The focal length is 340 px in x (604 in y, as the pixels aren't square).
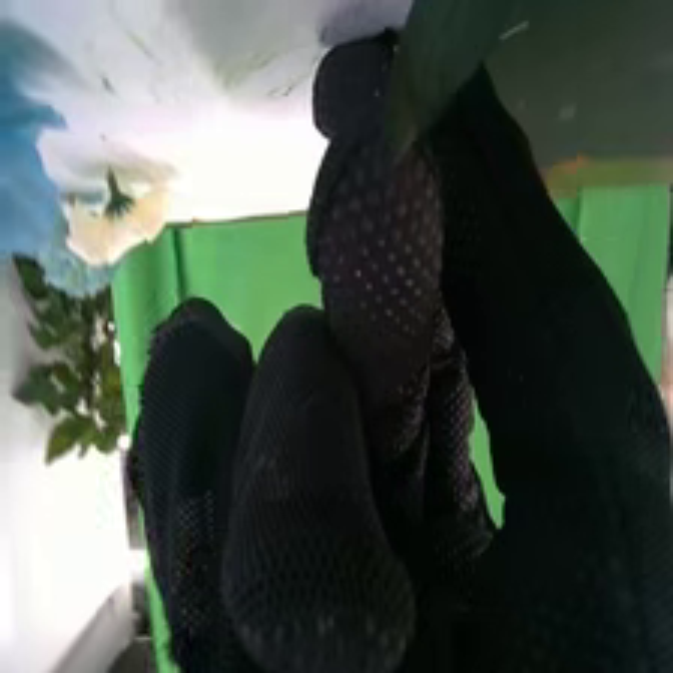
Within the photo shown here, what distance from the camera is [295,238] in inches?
45.37

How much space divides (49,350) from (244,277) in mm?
2219

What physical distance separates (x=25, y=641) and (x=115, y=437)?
0.903 meters

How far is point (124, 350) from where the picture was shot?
1.233 metres

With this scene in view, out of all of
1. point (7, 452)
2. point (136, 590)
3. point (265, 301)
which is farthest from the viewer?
point (136, 590)

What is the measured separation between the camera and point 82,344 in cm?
256.5

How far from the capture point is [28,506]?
94.19 inches

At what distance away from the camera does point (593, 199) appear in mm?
1062

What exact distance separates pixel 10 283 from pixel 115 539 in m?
1.506

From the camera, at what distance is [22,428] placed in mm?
2368

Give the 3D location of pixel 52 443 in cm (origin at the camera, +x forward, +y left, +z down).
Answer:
(245.1, 209.5, 44.8)

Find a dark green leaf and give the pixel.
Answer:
(440, 73)

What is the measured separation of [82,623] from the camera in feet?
8.993

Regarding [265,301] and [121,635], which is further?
[121,635]

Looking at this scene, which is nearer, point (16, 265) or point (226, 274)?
point (226, 274)

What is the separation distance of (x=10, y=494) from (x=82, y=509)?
0.534 meters

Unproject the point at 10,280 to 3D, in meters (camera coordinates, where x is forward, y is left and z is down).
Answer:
(2.347, 2.294, -0.208)

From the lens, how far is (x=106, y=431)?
2.694 meters
